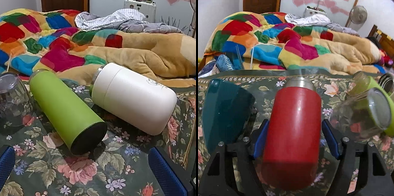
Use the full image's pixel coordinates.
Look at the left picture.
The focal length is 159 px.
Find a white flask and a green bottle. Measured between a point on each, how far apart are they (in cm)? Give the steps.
White flask: at (134, 98), depth ≈ 22.9 cm
Green bottle: at (64, 110), depth ≈ 23.4 cm
Offset across the image ≈ 10.5 cm
Depth offset = 23.4 - 22.9 = 0.5 cm
Distance = sqrt(offset across the image^2 + depth offset^2) = sqrt(10.5^2 + 0.5^2) = 10.5 cm
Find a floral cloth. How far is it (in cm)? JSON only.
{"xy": [85, 190], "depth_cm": 20.4}
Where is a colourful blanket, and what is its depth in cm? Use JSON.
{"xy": [85, 46], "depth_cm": 69.7}
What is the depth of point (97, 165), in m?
0.230
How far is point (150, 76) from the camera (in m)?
0.508
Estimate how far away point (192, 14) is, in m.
1.469
